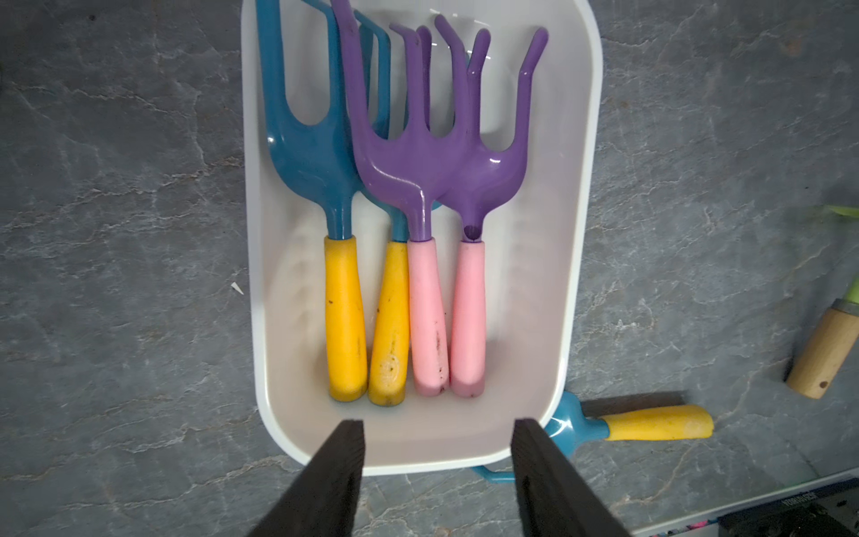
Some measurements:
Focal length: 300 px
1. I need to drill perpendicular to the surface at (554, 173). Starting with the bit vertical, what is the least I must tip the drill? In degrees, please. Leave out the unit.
82
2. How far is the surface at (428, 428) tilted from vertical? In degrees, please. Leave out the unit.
9
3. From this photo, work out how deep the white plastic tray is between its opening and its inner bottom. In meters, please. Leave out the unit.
0.064
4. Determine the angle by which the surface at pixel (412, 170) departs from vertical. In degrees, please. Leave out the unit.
77
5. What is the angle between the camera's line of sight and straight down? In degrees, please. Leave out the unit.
14
